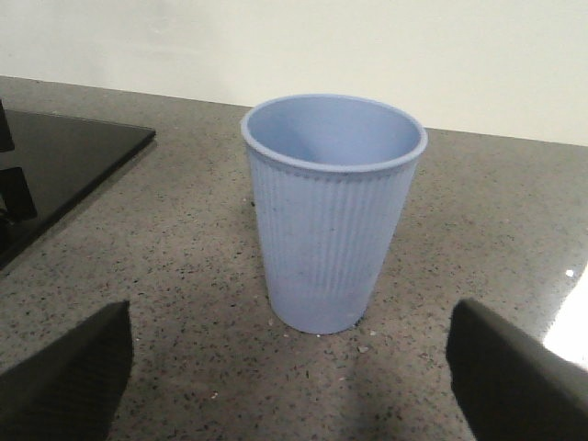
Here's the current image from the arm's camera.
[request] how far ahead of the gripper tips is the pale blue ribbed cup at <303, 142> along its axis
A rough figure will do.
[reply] That'd be 0.13 meters.
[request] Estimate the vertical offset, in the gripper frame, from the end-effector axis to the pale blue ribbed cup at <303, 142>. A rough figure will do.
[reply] It's 0.02 meters up.
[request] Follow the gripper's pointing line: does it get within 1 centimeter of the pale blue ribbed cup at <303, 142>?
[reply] No.
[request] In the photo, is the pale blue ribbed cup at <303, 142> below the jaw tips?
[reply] No.
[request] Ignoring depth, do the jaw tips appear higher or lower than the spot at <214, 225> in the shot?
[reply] The jaw tips are lower in the shot.
